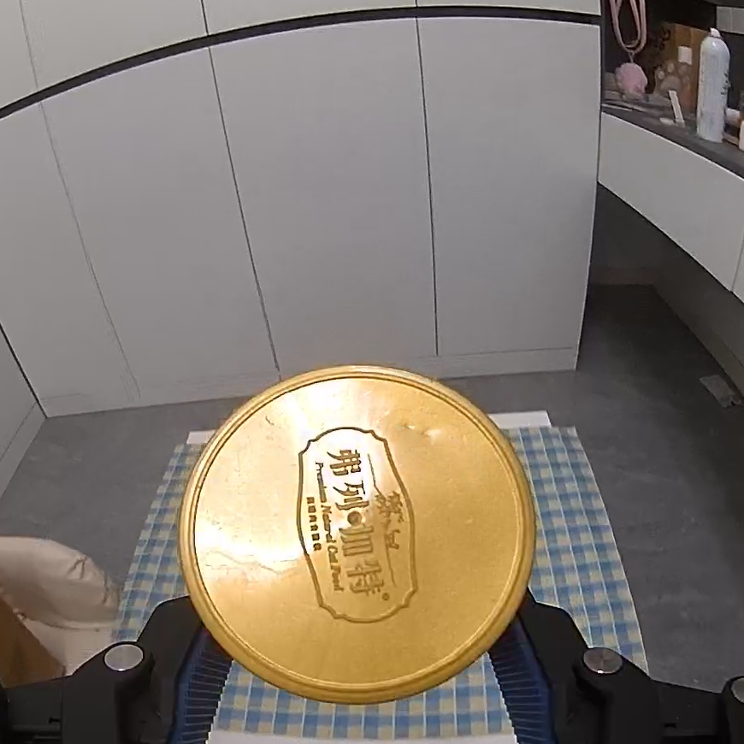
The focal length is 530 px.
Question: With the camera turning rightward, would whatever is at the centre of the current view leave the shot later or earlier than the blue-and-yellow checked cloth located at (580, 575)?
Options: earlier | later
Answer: earlier

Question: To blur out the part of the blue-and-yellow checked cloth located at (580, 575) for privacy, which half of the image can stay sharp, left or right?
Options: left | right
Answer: left

